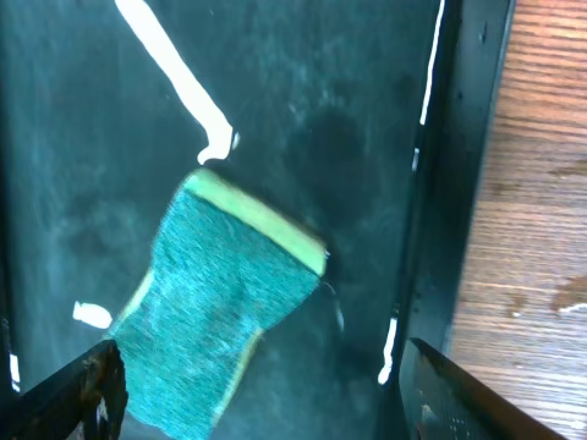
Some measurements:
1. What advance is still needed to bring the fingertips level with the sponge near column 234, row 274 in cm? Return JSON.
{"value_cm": 4.3}
